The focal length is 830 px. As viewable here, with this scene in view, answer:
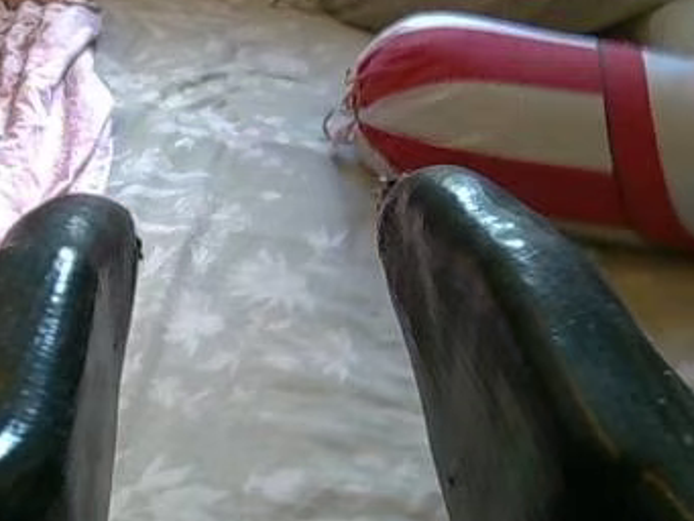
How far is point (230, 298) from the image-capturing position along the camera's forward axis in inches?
29.03

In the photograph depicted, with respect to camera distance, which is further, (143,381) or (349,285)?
(349,285)

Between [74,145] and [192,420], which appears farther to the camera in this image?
[74,145]

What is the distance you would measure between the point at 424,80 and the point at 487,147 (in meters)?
0.099

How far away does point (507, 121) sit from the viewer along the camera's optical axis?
0.888m

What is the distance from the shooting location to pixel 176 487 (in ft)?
1.792

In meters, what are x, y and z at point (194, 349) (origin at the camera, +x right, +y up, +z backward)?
(-0.128, -0.074, -0.668)

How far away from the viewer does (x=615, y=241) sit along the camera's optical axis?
3.184 ft

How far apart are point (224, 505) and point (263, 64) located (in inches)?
32.07

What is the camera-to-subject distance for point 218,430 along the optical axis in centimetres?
60.2

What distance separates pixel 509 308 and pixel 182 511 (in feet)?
1.656

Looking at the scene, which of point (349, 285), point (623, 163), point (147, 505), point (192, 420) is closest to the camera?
point (147, 505)

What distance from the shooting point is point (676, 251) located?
99.2 centimetres

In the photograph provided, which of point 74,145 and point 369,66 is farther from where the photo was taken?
point 369,66

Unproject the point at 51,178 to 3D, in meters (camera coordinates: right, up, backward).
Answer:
(-0.292, 0.081, -0.781)

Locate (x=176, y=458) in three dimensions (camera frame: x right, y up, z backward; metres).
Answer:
(-0.122, -0.141, -0.566)

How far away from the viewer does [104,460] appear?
7.5cm

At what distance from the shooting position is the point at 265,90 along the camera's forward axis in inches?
44.68

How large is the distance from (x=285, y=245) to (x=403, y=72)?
0.242 m

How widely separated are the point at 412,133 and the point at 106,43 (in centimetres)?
50.4

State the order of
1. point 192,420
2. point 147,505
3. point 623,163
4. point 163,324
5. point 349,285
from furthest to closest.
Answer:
1. point 623,163
2. point 349,285
3. point 163,324
4. point 192,420
5. point 147,505

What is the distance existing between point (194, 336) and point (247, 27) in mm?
791

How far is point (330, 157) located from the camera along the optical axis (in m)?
1.007
